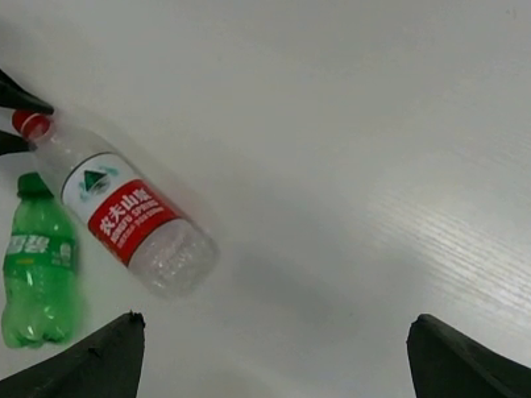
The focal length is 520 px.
> If I add a logo on one half, which half keeps it off the green bottle at (40, 265), left or right?
A) right
B) left
A)
> Scanning the photo from its left edge to its right, does the centre come before or after the green bottle at (40, 265)?
A) before
B) after
B)
